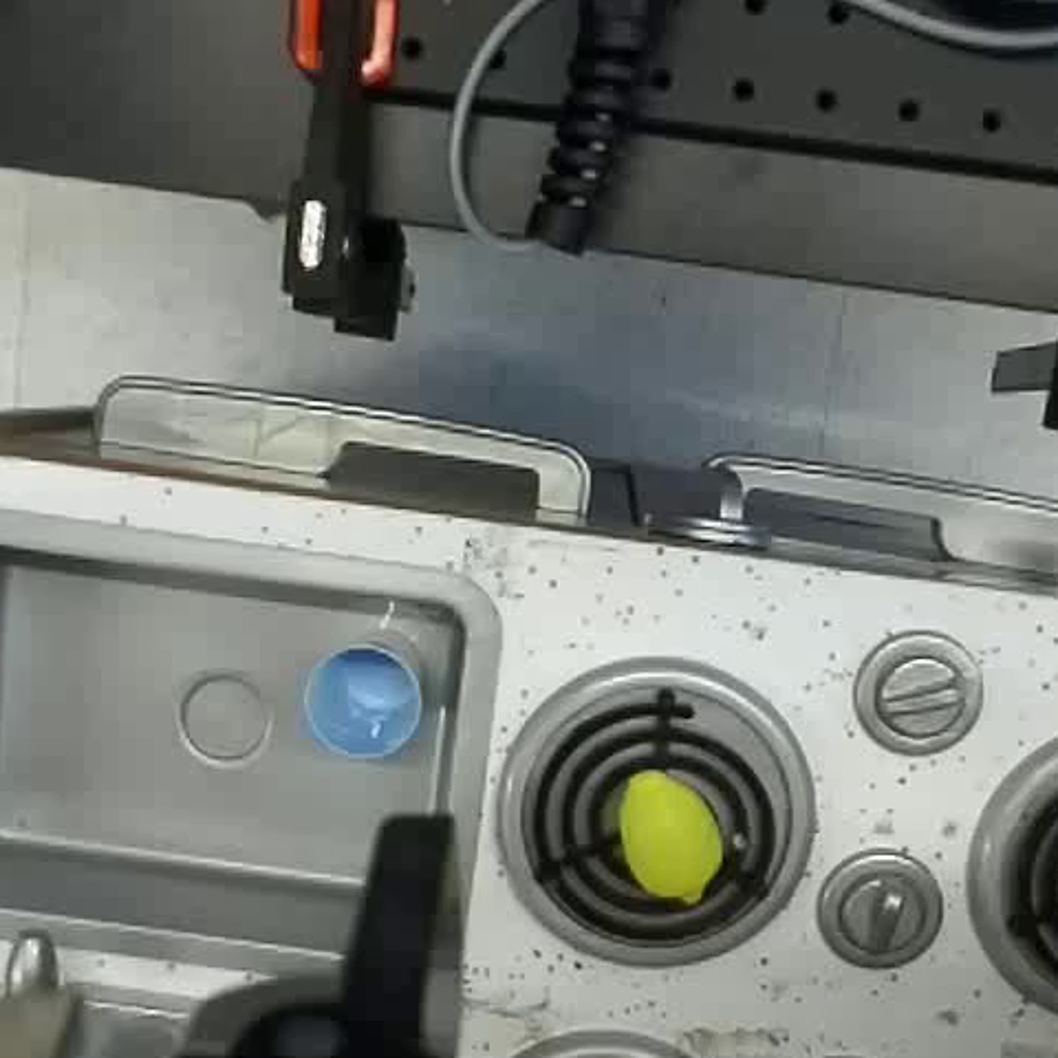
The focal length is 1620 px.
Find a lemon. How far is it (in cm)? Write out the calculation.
Pixel: (671, 834)
Edge pixels: (613, 818), (723, 859)
Size in the image = √((723 - 613)² + (859 - 818)²) = 117 px
Physical size ≈ 4.7 cm
Distance from the camera = focal length · physical size / size in the image = 1620 · 4.7 / 117 = 65.1 cm
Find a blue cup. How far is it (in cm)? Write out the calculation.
Pixel: (362, 702)
Edge pixels: (307, 703), (422, 703)
Size in the image = 422 - 307 = 115 px
Physical size ≈ 4.8 cm
Distance from the camera = focal length · physical size / size in the image = 1620 · 4.8 / 115 = 67.6 cm
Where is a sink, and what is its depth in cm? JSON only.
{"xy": [104, 776], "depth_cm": 74.2}
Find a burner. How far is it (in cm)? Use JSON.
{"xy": [563, 816], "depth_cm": 67.0}
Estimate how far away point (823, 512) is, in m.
0.787
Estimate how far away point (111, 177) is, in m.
0.515
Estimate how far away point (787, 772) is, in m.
0.670
